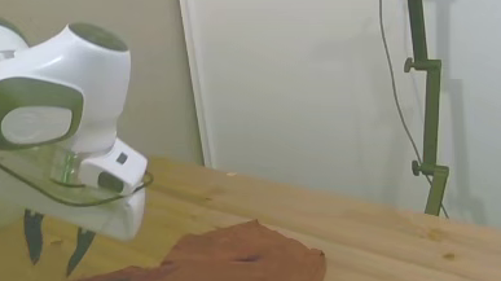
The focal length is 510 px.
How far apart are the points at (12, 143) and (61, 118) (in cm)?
5.3
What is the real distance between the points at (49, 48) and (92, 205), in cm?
21.4
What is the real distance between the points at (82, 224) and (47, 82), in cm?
22.5
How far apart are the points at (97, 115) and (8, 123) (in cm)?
10.0
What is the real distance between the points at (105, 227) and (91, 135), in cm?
13.8
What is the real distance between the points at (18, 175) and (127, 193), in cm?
14.8
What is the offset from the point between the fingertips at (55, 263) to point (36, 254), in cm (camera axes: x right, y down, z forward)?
-1.9, -1.8, -1.7
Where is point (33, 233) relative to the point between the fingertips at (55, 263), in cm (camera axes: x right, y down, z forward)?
-1.9, -4.9, -3.0
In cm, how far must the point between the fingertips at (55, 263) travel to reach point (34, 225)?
7.2
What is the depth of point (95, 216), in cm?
64.5
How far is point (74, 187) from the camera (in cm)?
62.0
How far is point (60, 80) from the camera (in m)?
0.53
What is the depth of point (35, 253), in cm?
69.2
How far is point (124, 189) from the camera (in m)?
0.61
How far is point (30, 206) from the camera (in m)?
0.65
